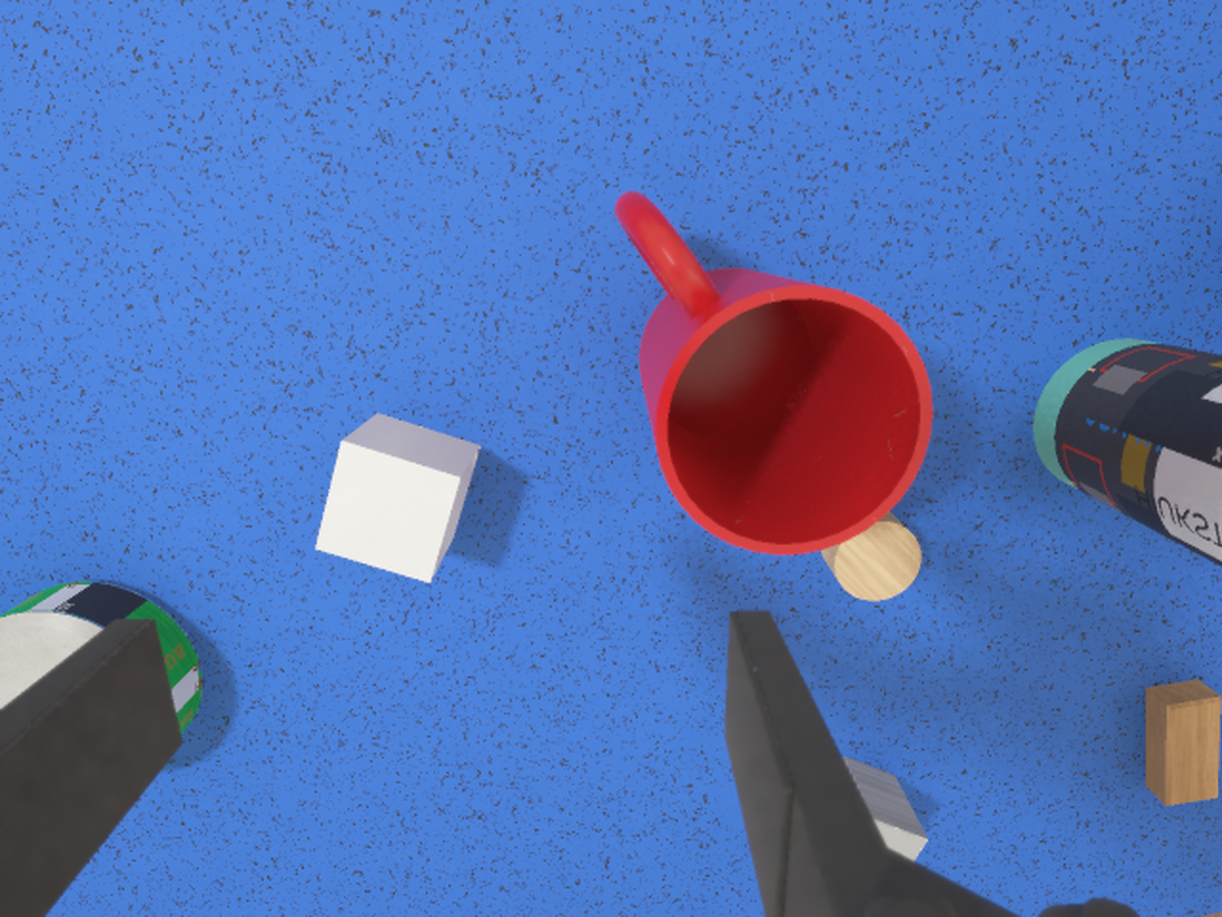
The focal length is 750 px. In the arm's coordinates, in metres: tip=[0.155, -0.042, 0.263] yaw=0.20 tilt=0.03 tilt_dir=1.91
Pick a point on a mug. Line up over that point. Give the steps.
Mug: at (774, 398)
Spot straight below the gripper: (548, 405)
Error right in the image ≈ 0.088 m
Error up in the image ≈ 0.003 m
Image right, in the arm's axes = (cos(yaw), sin(yaw)) = (cos(0.20), sin(0.20)) = (0.980, 0.199)
Image up, in the arm's axes = (-sin(yaw), cos(yaw)) = (-0.199, 0.980)
Move = error right × image right + error up × image up = 0.088 × (0.980, 0.199) + 0.003 × (-0.199, 0.980) = (0.086, 0.020) m
New position = tip + move = (0.155, -0.042) + (0.086, 0.020) = (0.241, -0.022) m
Length of the move = √(0.086² + 0.020²) = 0.088 m
Lined up before the move (within 0.02 m)? 0.088 ≥ 0.02, so no
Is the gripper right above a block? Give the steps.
Block: at (1182, 742)
Spot straight below the gripper: (548, 405)
Error right in the image ≈ 0.268 m
Error up in the image ≈ -0.148 m
Image right, in the arm's axes = (cos(yaw), sin(yaw)) = (cos(0.20), sin(0.20)) = (0.980, 0.199)
Image up, in the arm's axes = (-sin(yaw), cos(yaw)) = (-0.199, 0.980)
Move = error right × image right + error up × image up = 0.268 × (0.980, 0.199) + (-0.148) × (-0.199, 0.980) = (0.292, -0.092) m
New position = tip + move = (0.155, -0.042) + (0.292, -0.092) = (0.447, -0.134) m
Length of the move = √(0.292² + (-0.092)²) = 0.306 m
Lined up (within 0.02 m)? 0.306 ≥ 0.02, so no
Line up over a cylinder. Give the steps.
Cylinder: at (877, 560)
Spot straight below the gripper: (548, 405)
Error right in the image ≈ 0.128 m
Error up in the image ≈ -0.060 m
Image right, in the arm's axes = (cos(yaw), sin(yaw)) = (cos(0.20), sin(0.20)) = (0.980, 0.199)
Image up, in the arm's axes = (-sin(yaw), cos(yaw)) = (-0.199, 0.980)
Move = error right × image right + error up × image up = 0.128 × (0.980, 0.199) + (-0.060) × (-0.199, 0.980) = (0.137, -0.033) m
New position = tip + move = (0.155, -0.042) + (0.137, -0.033) = (0.292, -0.075) m
Length of the move = √(0.137² + (-0.033)²) = 0.141 m
Lined up before the move (within 0.02 m)? 0.141 ≥ 0.02, so no
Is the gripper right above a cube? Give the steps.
Cube: at (396, 495)
Spot straight below the gripper: (548, 405)
Error right in the image ≈ -0.051 m
Error up in the image ≈ -0.023 m
Image right, in the arm's axes = (cos(yaw), sin(yaw)) = (cos(0.20), sin(0.20)) = (0.980, 0.199)
Image up, in the arm's axes = (-sin(yaw), cos(yaw)) = (-0.199, 0.980)
Move = error right × image right + error up × image up = -0.051 × (0.980, 0.199) + (-0.023) × (-0.199, 0.980) = (-0.045, -0.033) m
New position = tip + move = (0.155, -0.042) + (-0.045, -0.033) = (0.110, -0.075) m
Length of the move = √((-0.045)² + (-0.033)²) = 0.056 m
Lined up (within 0.02 m)? 0.056 ≥ 0.02, so no
